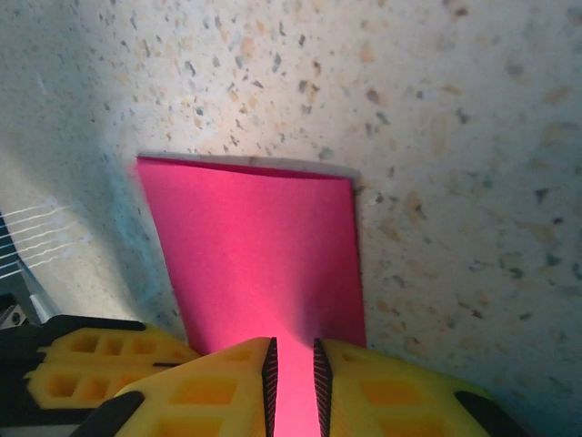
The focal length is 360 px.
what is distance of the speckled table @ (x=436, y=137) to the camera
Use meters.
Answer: 0.054
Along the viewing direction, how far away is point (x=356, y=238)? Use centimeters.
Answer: 7.2
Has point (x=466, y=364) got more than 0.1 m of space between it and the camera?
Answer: No.
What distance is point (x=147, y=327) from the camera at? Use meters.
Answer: 0.162
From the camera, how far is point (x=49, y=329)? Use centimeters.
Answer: 14.7
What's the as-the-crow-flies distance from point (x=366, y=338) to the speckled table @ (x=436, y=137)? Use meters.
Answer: 0.047
